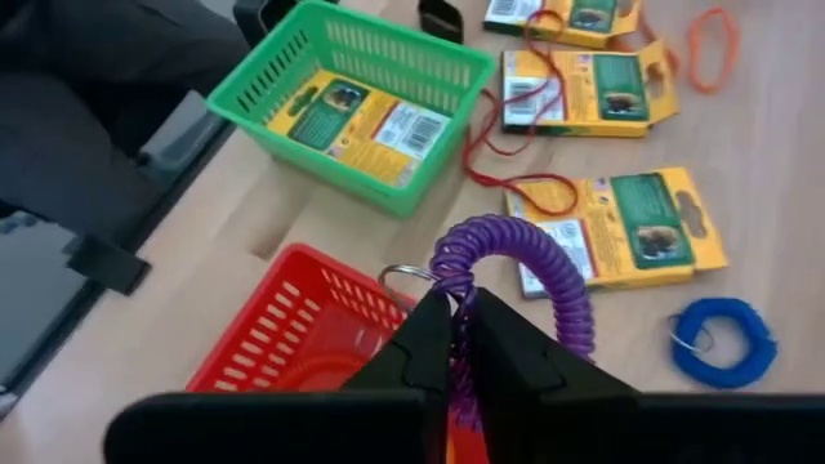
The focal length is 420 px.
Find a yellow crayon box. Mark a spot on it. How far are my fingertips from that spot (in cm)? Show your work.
Where the fingertips would meet: at (455, 305), depth ≈ 10.9 cm
Yellow crayon box: at (594, 19), depth ≈ 32.2 cm
Forward = object depth − fingertip depth = 32.2 − 10.9 = 21.3 cm
Right of the fingertips ≈ 13.0 cm
Down from the fingertips ≈ -18.6 cm
Total distance = √(forward² + right² + down²) = √(21.3² + 13.0² + (-18.6)²) = 31.1 cm
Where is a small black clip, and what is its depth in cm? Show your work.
Position in the image: (442, 21)
Edge pixels: (420, 21), (462, 21)
Size in the image = 462 − 420 = 42 px
Actual size ≈ 3.4 cm
Depth = focal length × actual size / size in the image = 420 × 3.4 / 42 = 34.0 cm
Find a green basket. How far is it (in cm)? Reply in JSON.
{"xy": [328, 38], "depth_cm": 30.3}
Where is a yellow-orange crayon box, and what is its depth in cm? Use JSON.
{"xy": [637, 237], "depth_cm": 24.1}
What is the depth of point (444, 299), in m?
0.096
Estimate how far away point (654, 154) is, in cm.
27.8
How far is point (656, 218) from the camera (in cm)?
24.5
